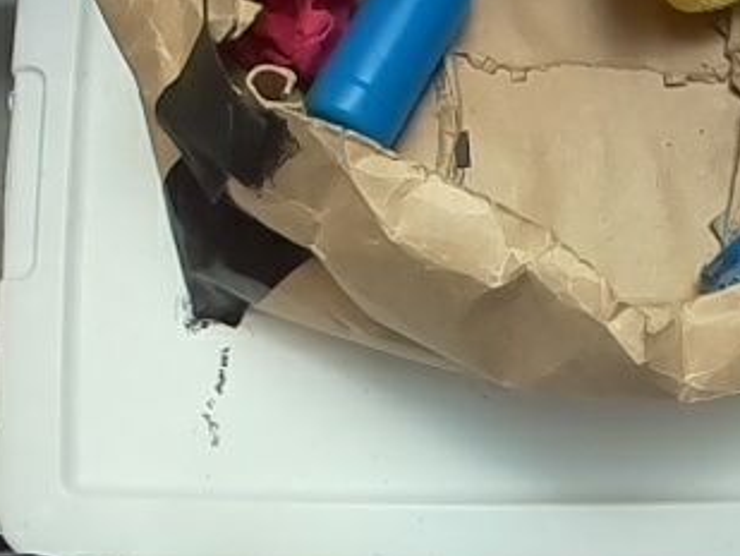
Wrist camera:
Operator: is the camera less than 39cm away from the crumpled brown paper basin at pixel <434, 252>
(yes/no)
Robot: yes
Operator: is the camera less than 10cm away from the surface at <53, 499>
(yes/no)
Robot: no
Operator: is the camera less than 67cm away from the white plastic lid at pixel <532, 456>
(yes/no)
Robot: yes
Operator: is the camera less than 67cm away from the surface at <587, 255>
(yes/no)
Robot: yes
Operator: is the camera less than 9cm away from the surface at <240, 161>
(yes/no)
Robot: no
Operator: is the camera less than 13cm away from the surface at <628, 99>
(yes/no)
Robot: no
